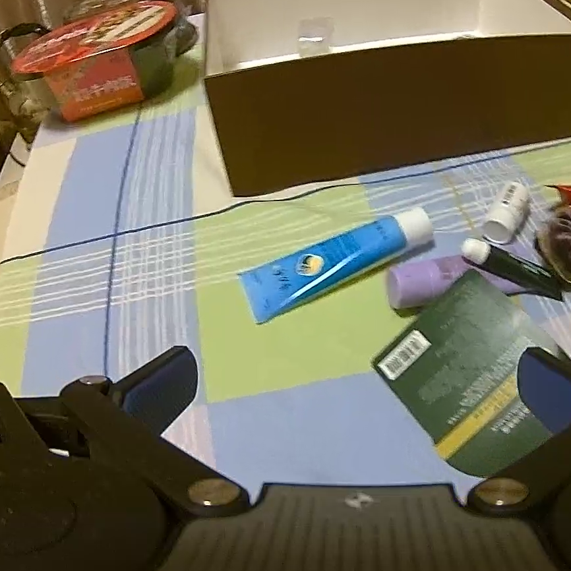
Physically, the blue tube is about 0.139 metres in length.
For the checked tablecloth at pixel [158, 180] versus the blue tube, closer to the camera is the blue tube.
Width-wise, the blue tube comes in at 0.034 metres.
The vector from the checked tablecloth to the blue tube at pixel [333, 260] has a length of 0.200 metres.
